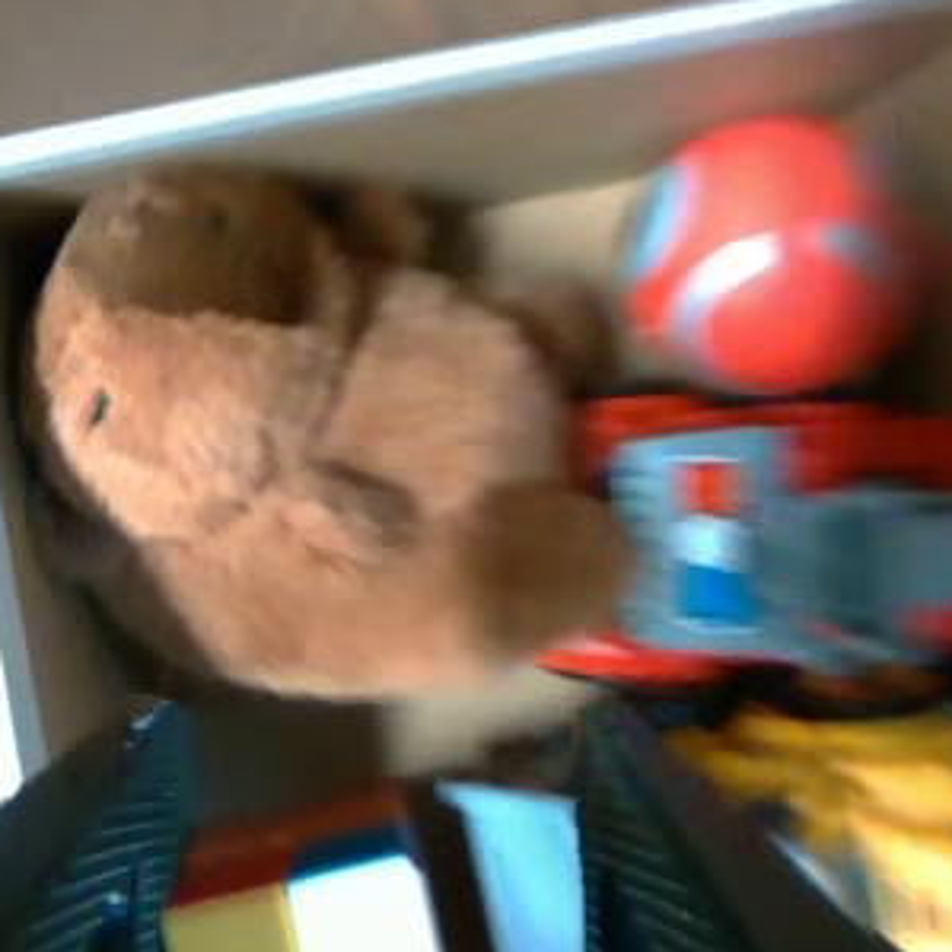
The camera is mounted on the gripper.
Question: Edge to edge, how wide is the red ball at column 775, row 262, in cm? Just the number.
Answer: 5.4

Question: Checking: how far is the red ball at column 775, row 262 from my camera right now, in cm? Just the number.
Answer: 19.2

